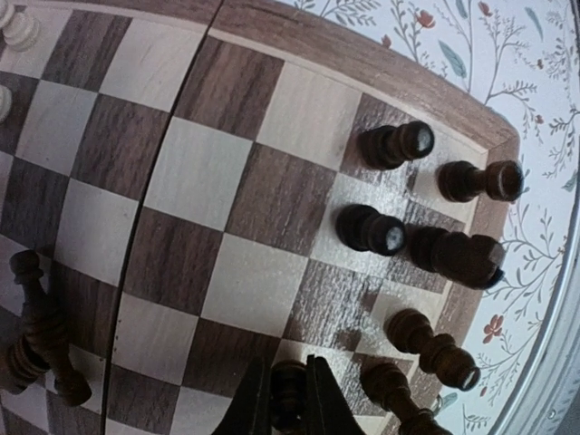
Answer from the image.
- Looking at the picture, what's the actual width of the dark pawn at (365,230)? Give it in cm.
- about 1.2 cm
